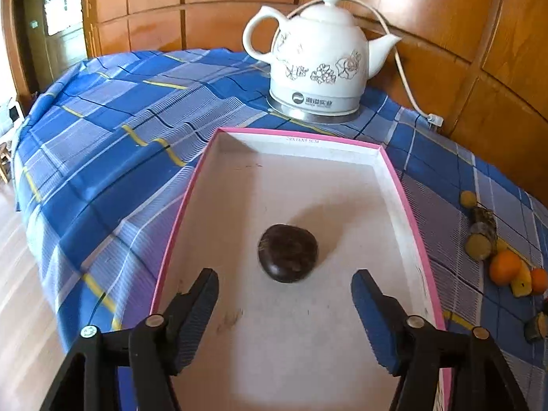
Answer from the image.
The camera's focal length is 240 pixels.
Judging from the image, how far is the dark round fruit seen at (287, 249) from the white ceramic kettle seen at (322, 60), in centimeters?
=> 24.6 centimeters
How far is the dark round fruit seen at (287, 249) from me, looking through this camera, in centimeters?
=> 16.1 centimeters
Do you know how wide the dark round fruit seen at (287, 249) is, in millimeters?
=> 41 millimeters
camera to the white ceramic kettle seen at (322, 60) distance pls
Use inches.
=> 10.5 inches
